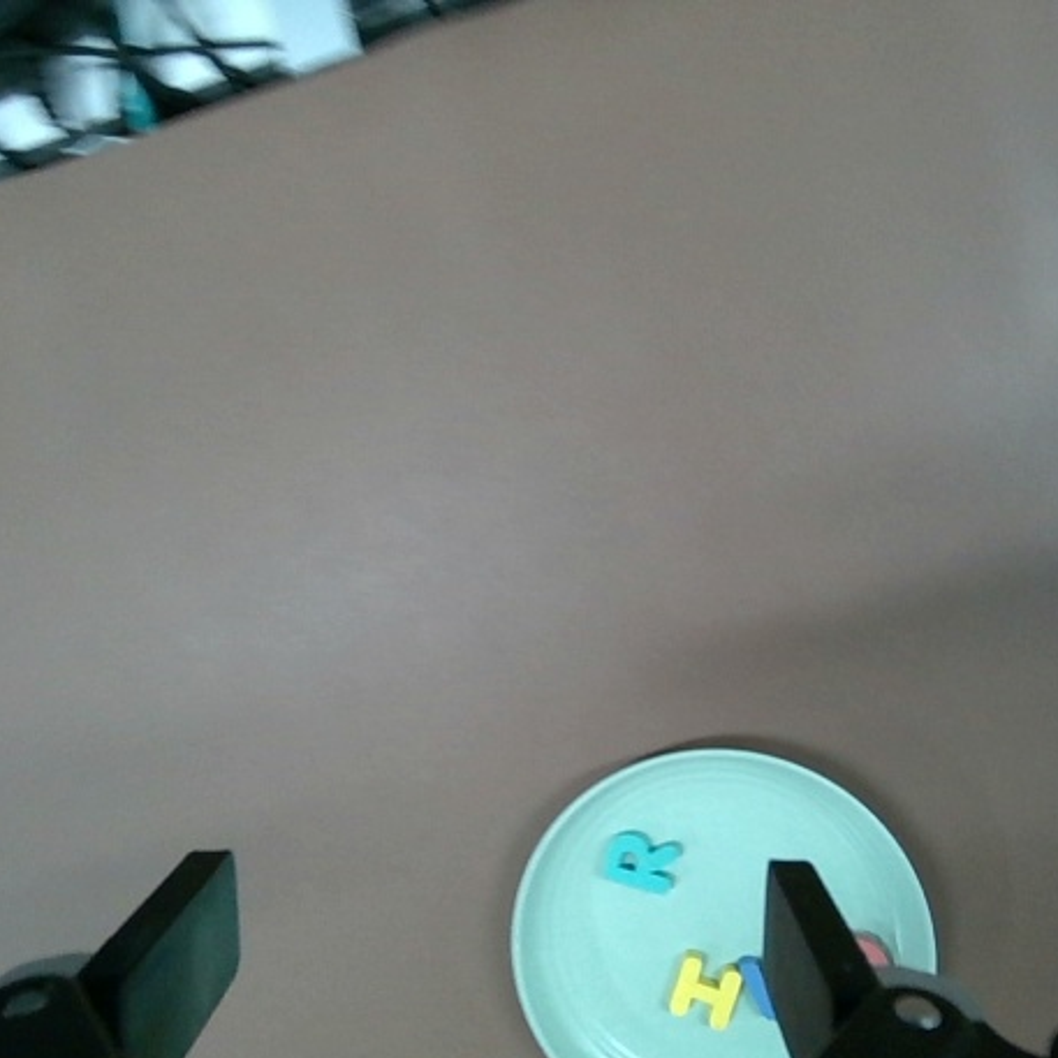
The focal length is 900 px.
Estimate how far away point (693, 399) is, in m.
0.44
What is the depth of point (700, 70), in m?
0.44
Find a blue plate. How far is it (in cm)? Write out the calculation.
Position in the image: (642, 878)
Edge pixels: (536, 1036), (866, 808)
Size in pixels = sqrt((866 - 536)^2 + (1036 - 808)^2) = 401 px
Actual size: about 19.6 cm
Depth = focal length * actual size / size in pixels = 900 * 19.6 / 401 = 44.0 cm
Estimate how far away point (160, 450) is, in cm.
47.9
